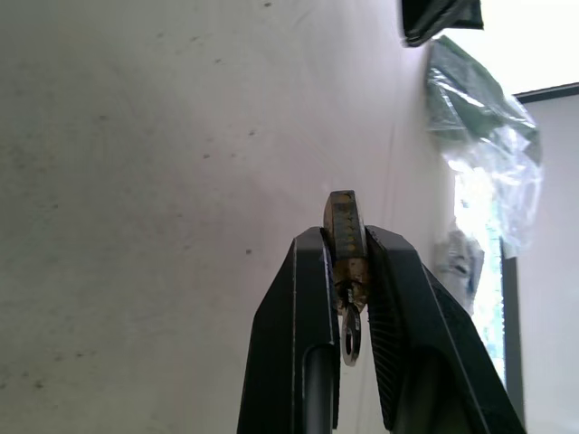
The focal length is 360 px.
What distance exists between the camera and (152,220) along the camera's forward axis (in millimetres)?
112

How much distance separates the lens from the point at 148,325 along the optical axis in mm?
107

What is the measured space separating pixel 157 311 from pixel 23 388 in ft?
0.122

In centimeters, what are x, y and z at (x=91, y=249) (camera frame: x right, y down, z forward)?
(-5.2, 0.9, 9.5)

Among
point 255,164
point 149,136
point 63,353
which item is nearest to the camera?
point 63,353

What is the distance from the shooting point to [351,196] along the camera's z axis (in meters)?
0.101

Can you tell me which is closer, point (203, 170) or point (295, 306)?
point (295, 306)

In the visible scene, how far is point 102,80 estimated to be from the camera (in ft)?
0.331

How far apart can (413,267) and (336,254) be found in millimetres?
18

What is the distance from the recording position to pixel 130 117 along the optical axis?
10.8 centimetres

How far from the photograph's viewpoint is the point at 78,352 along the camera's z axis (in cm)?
9.1

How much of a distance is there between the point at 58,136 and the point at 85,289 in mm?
40

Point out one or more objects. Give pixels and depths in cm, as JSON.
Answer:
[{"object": "key", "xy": [350, 336], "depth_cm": 8.0}, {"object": "padlock", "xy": [346, 226], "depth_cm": 9.1}]

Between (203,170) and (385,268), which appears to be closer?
(385,268)

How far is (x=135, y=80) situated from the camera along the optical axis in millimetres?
111

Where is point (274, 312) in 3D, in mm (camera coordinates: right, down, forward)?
(-2, 18, 65)

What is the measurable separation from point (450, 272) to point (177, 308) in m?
0.384

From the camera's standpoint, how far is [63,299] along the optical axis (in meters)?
0.088
